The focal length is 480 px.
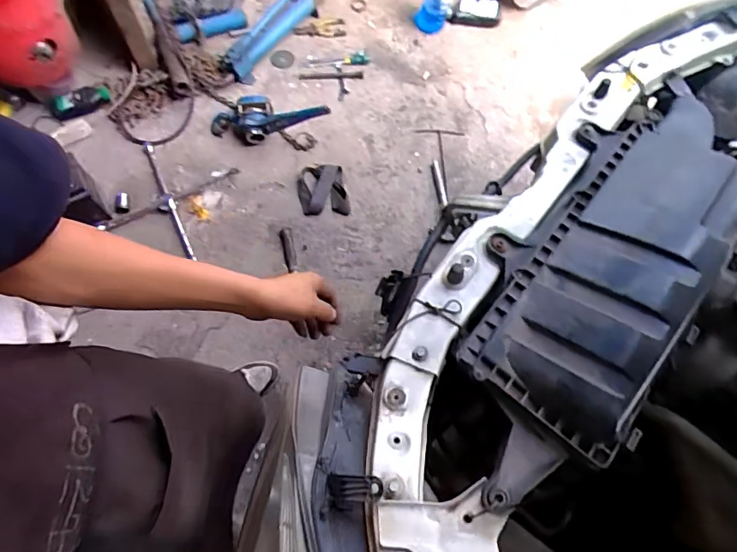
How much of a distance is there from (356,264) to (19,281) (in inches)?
47.36

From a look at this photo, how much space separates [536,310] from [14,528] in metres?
0.524

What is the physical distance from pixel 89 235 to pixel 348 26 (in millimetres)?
1874

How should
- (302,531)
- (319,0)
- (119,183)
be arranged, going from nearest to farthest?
(302,531) < (119,183) < (319,0)

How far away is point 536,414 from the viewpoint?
550mm

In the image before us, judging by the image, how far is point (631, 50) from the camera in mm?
879

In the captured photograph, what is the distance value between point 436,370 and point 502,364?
0.295ft

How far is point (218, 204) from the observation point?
163.9 cm

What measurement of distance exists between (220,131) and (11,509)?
5.312 feet

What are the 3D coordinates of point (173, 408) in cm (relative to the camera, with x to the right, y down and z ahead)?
(-21.7, 14.7, 53.6)

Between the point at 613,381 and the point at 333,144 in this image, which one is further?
the point at 333,144

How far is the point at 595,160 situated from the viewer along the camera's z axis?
28.09 inches

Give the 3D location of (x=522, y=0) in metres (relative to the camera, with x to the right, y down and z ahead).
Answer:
(0.688, -1.232, 2.160)

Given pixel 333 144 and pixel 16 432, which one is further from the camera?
pixel 333 144

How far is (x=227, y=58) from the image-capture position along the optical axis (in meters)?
1.770

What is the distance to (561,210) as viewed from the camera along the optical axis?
0.673 meters

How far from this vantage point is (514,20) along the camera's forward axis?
212.0 centimetres

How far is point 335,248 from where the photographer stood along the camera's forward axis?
1.611m

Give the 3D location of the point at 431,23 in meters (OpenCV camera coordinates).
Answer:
(0.264, -1.056, 2.021)

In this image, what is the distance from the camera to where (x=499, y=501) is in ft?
1.723

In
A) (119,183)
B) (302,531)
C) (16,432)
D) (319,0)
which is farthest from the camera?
(319,0)

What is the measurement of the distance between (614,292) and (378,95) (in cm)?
148.5

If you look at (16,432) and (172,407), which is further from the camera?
(172,407)
